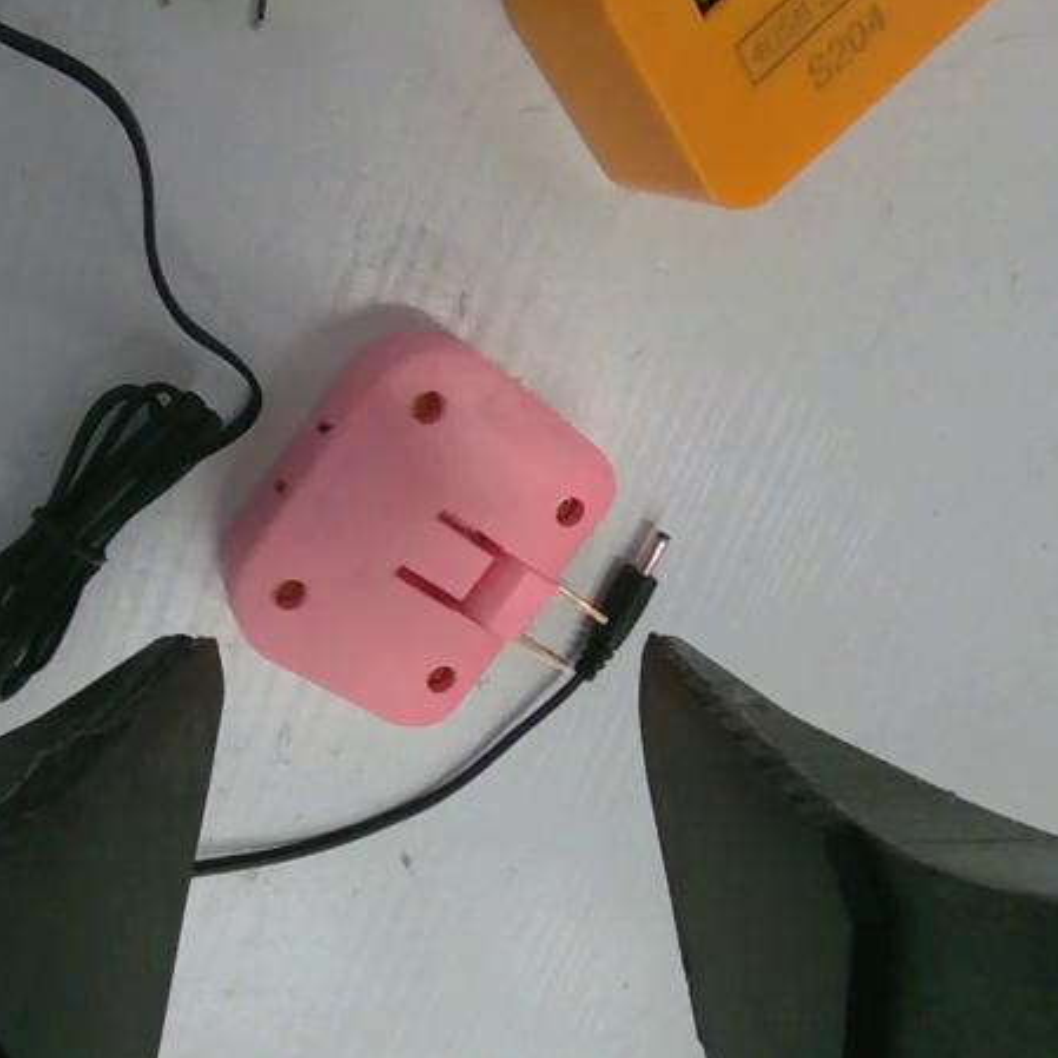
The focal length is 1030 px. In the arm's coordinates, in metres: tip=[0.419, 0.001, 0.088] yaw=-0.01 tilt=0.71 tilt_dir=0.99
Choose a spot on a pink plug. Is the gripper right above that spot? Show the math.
Pink plug: at (415, 529)
Going straight down, the gripper lands at: (344, 581)
Offset right in the image ≈ 0.013 m
Offset up in the image ≈ 0.009 m
Image right, in the arm's axes = (cos(yaw), sin(yaw)) = (cos(-0.01), sin(-0.01)) = (1.000, -0.010)
Image up, in the arm's axes = (-sin(yaw), cos(yaw)) = (0.010, 1.000)
Move = offset right × image right + offset up × image up = 0.013 × (1.000, -0.010) + 0.009 × (0.010, 1.000) = (0.013, 0.009) m
New position = tip + move = (0.419, 0.001) + (0.013, 0.009) = (0.432, 0.010) m
Length of the move = √(0.013² + 0.009²) = 0.016 m
Lined up (within 0.02 m)? 0.016 < 0.02, so yes
